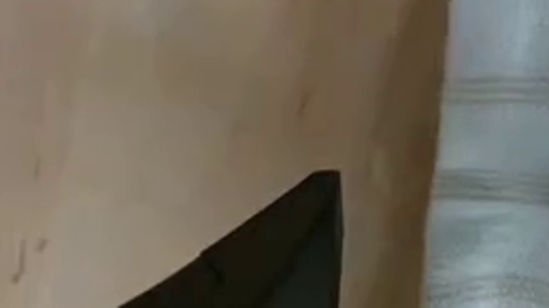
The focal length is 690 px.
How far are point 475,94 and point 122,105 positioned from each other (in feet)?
0.195

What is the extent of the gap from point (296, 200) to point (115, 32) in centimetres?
4.6

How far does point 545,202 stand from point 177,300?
65mm

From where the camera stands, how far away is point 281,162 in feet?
0.414

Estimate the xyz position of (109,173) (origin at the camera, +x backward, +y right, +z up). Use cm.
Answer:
(-12.6, -2.8, -0.3)

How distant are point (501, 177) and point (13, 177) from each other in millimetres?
82

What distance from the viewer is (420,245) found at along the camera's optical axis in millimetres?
132

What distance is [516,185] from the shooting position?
10.7cm

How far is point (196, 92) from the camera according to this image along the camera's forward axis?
0.397 ft

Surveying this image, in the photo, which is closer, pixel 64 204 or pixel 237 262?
pixel 237 262

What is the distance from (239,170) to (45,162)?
33mm

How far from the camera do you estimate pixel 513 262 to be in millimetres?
111

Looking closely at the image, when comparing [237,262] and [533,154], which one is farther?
[533,154]

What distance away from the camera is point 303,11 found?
0.382 ft

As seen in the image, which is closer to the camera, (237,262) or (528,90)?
(237,262)

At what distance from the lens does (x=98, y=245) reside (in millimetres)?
131

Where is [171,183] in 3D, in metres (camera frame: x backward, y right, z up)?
(-0.127, -0.018, -0.005)

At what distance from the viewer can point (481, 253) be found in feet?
0.366

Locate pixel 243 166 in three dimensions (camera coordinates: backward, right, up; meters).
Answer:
(-0.126, -0.005, -0.002)

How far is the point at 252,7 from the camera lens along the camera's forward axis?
0.116 meters

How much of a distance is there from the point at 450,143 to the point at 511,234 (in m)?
0.018
